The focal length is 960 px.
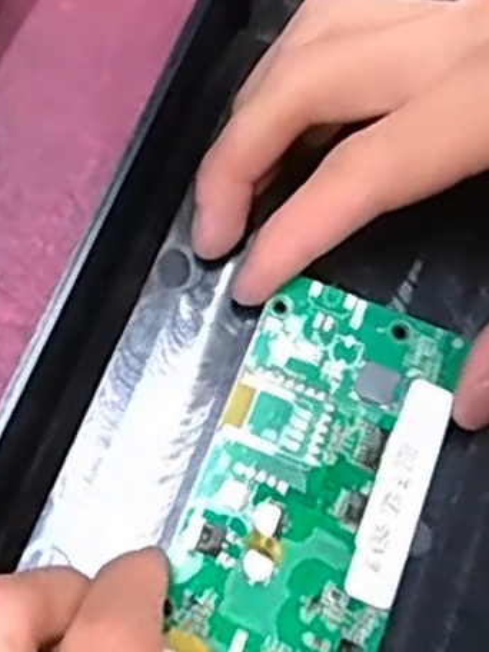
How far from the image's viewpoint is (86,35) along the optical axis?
271mm

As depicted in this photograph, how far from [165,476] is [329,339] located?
5.0cm

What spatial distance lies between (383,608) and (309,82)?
0.116 m

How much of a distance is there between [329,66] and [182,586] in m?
0.120

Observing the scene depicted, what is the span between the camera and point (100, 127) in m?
0.264

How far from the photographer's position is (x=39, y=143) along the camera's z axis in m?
0.261

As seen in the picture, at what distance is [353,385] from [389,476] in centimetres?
2.1

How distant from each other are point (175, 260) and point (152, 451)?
1.89 inches

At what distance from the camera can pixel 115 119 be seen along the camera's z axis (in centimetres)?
26.5

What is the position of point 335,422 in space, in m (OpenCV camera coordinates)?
(0.020, 0.021, 0.226)

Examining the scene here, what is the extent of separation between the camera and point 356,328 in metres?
0.231

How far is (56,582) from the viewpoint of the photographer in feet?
0.630

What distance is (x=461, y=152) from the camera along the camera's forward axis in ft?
0.674

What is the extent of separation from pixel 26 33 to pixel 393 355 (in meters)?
0.140

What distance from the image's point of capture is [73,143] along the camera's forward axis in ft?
0.859

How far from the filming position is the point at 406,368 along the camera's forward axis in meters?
0.229

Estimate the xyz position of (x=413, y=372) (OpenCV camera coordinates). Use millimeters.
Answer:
(39, 10, 229)

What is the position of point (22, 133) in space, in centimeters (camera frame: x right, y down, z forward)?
(-6.2, -5.4, 26.1)
